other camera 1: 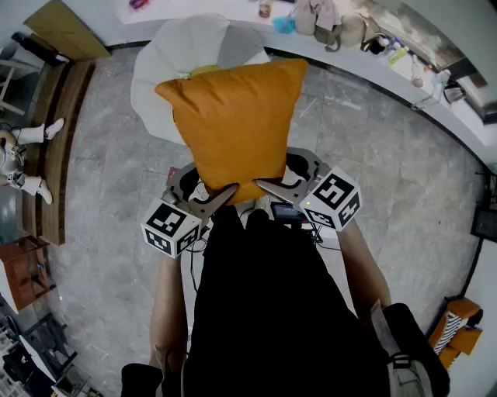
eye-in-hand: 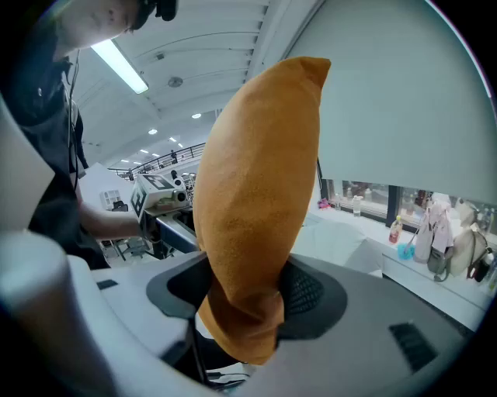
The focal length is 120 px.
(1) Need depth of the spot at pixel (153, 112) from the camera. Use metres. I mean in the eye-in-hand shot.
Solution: 1.63
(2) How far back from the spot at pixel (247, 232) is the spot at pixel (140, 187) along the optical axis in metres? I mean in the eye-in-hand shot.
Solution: 0.11
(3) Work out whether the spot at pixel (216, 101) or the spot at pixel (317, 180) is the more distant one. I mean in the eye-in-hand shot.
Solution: spot at pixel (216, 101)
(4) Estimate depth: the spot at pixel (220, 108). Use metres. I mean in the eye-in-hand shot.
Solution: 2.25
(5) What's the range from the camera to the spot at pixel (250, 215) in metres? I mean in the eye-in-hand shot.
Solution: 0.06
